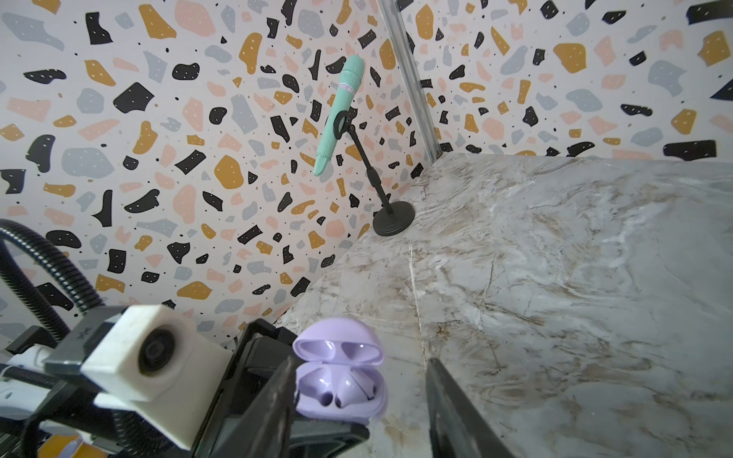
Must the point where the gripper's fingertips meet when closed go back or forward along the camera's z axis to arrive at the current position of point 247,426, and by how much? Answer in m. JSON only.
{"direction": "back", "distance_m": 0.030}

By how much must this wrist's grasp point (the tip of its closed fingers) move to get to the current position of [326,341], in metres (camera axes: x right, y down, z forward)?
(-0.017, 0.004, 0.036)

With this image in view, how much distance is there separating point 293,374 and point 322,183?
616 mm

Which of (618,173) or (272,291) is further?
(272,291)

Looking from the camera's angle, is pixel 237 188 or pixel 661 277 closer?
pixel 661 277

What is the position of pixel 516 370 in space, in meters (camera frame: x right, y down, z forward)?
(0.199, 0.172, 0.329)

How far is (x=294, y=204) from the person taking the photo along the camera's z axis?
0.65 m

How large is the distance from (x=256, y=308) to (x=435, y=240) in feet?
1.53

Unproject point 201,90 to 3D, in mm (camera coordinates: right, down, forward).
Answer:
(-315, -251, 505)

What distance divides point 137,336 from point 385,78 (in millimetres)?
758

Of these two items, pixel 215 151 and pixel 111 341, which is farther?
pixel 215 151

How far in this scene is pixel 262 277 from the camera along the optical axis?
64.6cm

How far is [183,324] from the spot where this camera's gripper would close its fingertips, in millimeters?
100

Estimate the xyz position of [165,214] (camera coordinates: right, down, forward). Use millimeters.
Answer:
(-391, -23, 513)

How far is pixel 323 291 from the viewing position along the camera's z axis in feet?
2.00

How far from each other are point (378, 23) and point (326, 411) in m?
0.80

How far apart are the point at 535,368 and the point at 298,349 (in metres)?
0.33

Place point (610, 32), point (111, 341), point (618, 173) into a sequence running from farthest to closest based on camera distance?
point (618, 173)
point (610, 32)
point (111, 341)

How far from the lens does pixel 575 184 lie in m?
0.49

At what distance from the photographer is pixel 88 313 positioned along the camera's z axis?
5.07 inches

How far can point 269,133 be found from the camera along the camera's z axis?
58.8 cm

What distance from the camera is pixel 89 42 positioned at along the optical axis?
41.5 centimetres

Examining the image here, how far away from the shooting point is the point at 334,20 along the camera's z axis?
0.61 meters

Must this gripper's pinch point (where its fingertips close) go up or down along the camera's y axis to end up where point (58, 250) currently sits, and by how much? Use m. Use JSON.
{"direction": "up", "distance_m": 0.037}

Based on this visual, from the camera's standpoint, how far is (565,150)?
22.67 inches

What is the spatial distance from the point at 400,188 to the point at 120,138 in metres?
0.67

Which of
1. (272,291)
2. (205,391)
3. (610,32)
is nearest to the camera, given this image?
(205,391)
